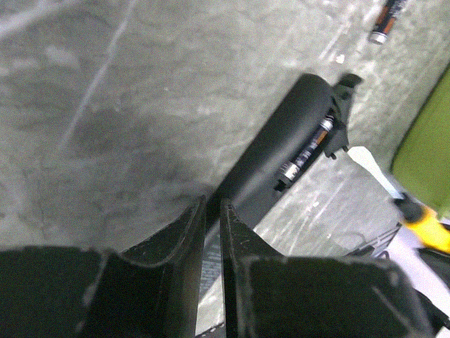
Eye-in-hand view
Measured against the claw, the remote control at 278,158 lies right.
